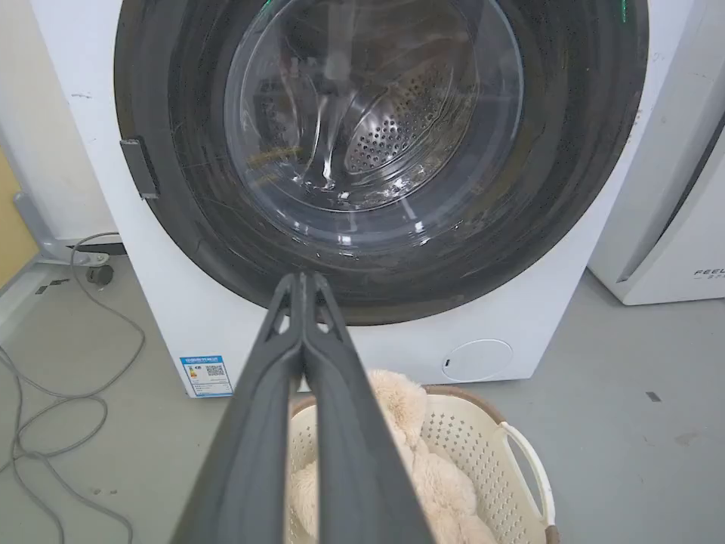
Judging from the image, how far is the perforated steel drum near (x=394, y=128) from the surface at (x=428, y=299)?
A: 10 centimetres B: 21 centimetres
B
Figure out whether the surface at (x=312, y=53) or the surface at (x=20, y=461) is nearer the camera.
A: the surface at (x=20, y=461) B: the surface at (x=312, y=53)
B
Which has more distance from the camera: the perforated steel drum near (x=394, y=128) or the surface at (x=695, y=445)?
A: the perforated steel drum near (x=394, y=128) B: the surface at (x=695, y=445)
B
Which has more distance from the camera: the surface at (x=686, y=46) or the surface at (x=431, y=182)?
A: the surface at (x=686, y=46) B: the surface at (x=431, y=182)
A
